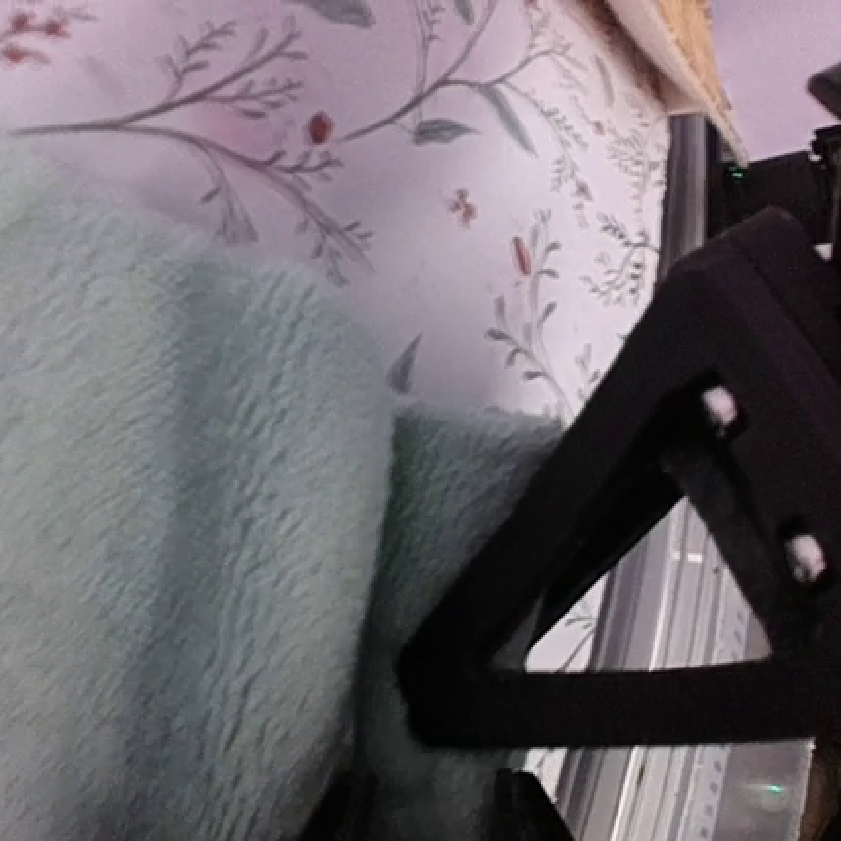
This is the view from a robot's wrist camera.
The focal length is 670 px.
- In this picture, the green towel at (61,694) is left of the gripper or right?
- left
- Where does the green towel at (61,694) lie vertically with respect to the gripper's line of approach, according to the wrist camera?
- 0.040m up
